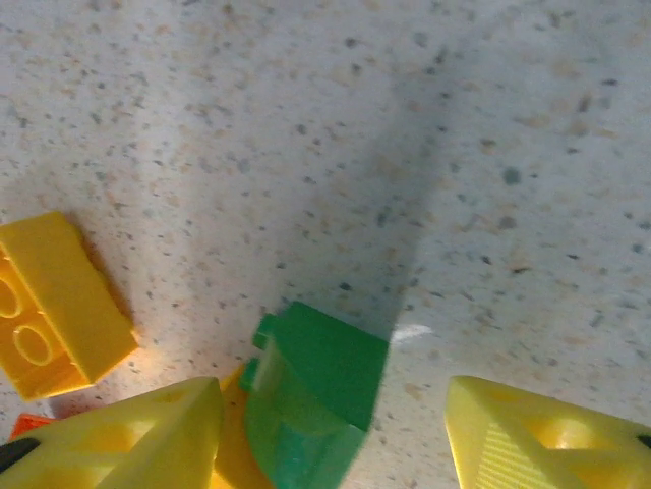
The green brick at pixel (315, 397) is located 1.5 cm from the end effector's fingertips.
